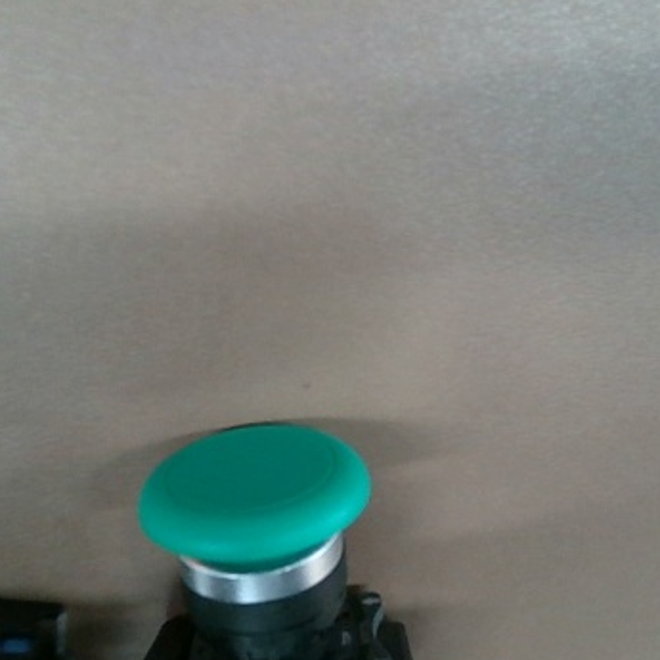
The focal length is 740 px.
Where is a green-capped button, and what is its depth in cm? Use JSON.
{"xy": [245, 498], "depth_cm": 12.4}
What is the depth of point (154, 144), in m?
0.125
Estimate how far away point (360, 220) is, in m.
0.130
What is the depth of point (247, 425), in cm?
14.1
